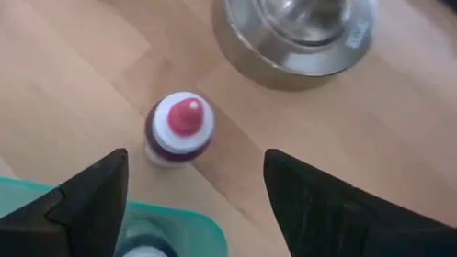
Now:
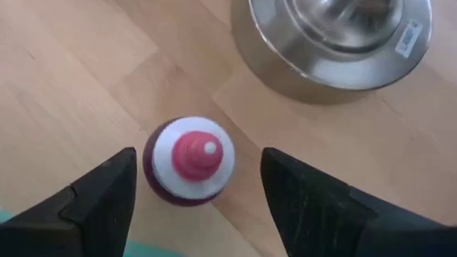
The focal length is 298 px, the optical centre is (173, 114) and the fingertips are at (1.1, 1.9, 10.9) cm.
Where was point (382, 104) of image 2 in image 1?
[343, 88]
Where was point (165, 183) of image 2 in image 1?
[163, 140]
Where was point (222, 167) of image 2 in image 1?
[206, 128]
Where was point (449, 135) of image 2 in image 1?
[396, 113]
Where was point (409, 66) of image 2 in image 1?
[359, 55]
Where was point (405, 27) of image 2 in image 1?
[353, 24]
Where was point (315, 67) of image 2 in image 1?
[284, 59]
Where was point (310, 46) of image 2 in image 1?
[279, 41]
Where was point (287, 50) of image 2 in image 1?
[260, 45]
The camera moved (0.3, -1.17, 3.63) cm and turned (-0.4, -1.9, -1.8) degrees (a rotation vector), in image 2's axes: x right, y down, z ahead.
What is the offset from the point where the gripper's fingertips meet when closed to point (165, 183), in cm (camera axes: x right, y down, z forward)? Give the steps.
Same point in image 1: (163, 140)
Lens distortion: small
Corrected for the turn = (163, 140) rotated by (0.4, 1.9, 1.8) degrees = (172, 138)
Shift in y = 138 - 183 = -45 px
Pixels from centre = 138 - 114 = 24 px
Depth = (focal length * move down - pixels from centre * move ahead) / shift = (298 * (-1.17) - 24 * 3.63) / (-45) = (-348.66 - 87.12) / (-45) = -435.78 / (-45) = 9.7 cm
Right of the camera = (x - centre x) * depth / focal length = (165 - 173) * 9.7 / 298 = -0.3 cm
Down from the camera = (y - centre y) * depth / focal length = (183 - 114) * 9.7 / 298 = 2.2 cm
Offset = (right, down, depth) - fingertips = (-0.3, 2.2, 9.7) - (1.1, 1.9, 10.9) = (-1.4, 0.3, -1.2) cm
Between the fingers? yes
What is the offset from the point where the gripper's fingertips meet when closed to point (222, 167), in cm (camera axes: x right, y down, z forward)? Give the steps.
Same point in image 1: (206, 128)
Lens distortion: small
Corrected for the turn = (206, 128) rotated by (0.4, 1.9, 1.8) degrees = (216, 127)
Shift in y = 127 - 167 = -40 px
Pixels from centre = 127 - 114 = 13 px
Depth = (focal length * move down - pixels from centre * move ahead) / shift = (298 * (-1.17) - 13 * 3.63) / (-40) = (-348.66 - 47.19) / (-40) = -395.85 / (-40) = 9.9 cm
Right of the camera = (x - centre x) * depth / focal length = (222 - 173) * 9.9 / 298 = 1.6 cm
Down from the camera = (y - centre y) * depth / focal length = (167 - 114) * 9.9 / 298 = 1.8 cm
Offset = (right, down, depth) - fingertips = (1.6, 1.8, 9.9) - (1.1, 1.9, 10.9) = (0.5, -0.1, -1.0) cm
Between the fingers? yes
